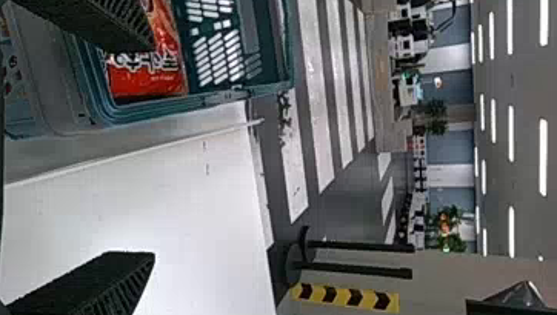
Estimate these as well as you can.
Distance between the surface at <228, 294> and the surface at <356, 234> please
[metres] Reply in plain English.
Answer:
The vector from the surface at <228, 294> to the surface at <356, 234> has a length of 4.40m.
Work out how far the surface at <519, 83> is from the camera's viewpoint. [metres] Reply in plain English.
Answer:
Measured from the camera, the surface at <519, 83> is 6.43m away.
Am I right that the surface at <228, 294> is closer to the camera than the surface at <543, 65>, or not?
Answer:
yep
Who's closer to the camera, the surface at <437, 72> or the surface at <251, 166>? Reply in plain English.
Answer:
Between the surface at <437, 72> and the surface at <251, 166>, the one closer to the camera is the surface at <251, 166>.
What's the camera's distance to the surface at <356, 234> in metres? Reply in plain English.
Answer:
The estimated depth of the surface at <356, 234> from the camera is 4.71m.
